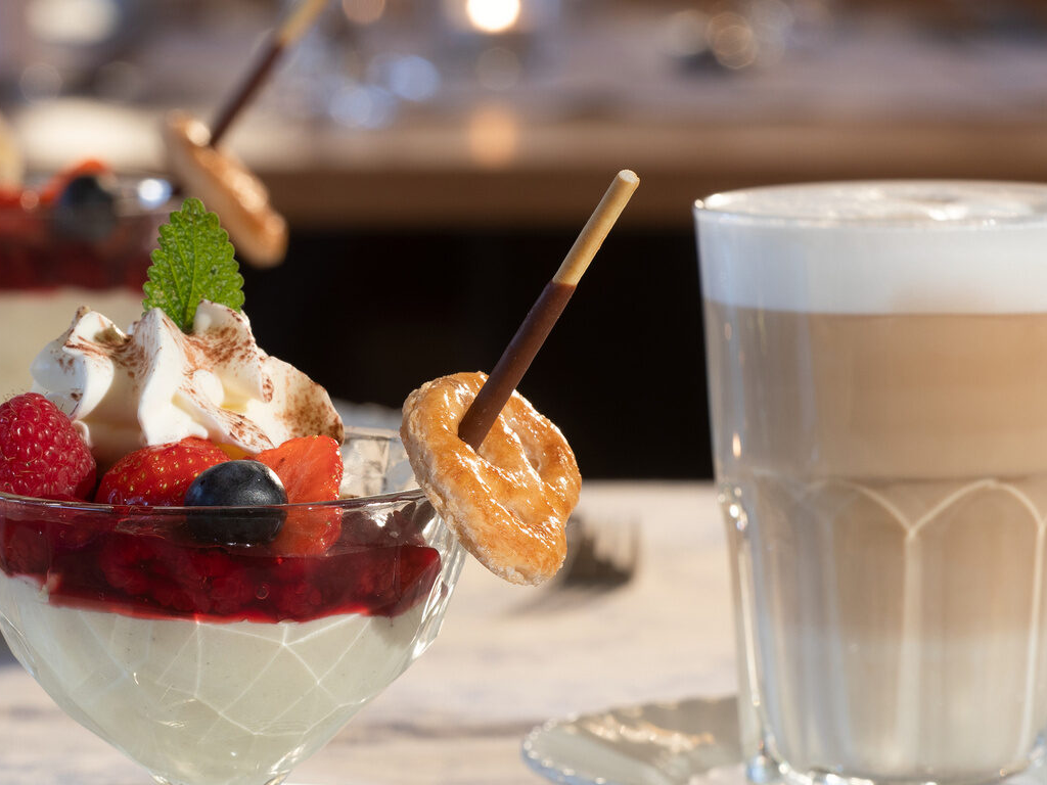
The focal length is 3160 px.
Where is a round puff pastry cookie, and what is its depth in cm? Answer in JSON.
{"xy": [495, 477], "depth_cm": 58.6}
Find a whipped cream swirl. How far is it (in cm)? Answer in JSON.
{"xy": [179, 385], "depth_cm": 62.5}
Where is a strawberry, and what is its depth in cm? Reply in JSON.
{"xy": [157, 473], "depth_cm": 60.0}
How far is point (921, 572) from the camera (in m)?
0.65
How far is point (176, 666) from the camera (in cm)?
59.1
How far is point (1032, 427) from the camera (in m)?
0.64
